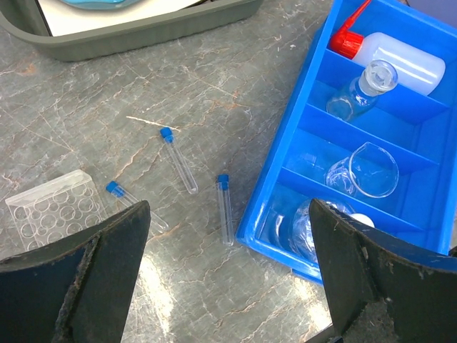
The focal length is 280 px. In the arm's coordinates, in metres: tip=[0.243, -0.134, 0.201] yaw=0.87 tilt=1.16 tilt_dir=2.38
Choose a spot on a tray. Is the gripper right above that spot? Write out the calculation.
Tray: at (21, 19)
Where the gripper would land: (210, 232)
Error right in the image ≈ -0.234 m
Error up in the image ≈ 0.248 m
Image right, in the arm's axes = (cos(yaw), sin(yaw)) = (cos(0.87), sin(0.87)) = (0.645, 0.764)
Image up, in the arm's axes = (-sin(yaw), cos(yaw)) = (-0.764, 0.645)
Move = error right * image right + error up * image up = -0.234 * (0.645, 0.764) + 0.248 * (-0.764, 0.645) = (-0.340, -0.019) m
Goal = tip + move = (0.243, -0.134) + (-0.340, -0.019) = (-0.097, -0.153) m
Distance to move = sqrt((-0.340)^2 + (-0.019)^2) = 0.341 m
Lined up (within 0.02 m)? 0.341 >= 0.02, so no
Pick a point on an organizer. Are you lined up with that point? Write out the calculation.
Organizer: at (411, 124)
Where the gripper would land: (210, 232)
Error right in the image ≈ 0.285 m
Error up in the image ≈ 0.150 m
Image right, in the arm's axes = (cos(yaw), sin(yaw)) = (cos(0.87), sin(0.87)) = (0.645, 0.764)
Image up, in the arm's axes = (-sin(yaw), cos(yaw)) = (-0.764, 0.645)
Move = error right * image right + error up * image up = 0.285 * (0.645, 0.764) + 0.150 * (-0.764, 0.645) = (0.069, 0.314) m
Goal = tip + move = (0.243, -0.134) + (0.069, 0.314) = (0.312, 0.180) m
Distance to move = sqrt(0.069^2 + 0.314^2) = 0.321 m
Lined up (within 0.02 m)? 0.321 >= 0.02, so no
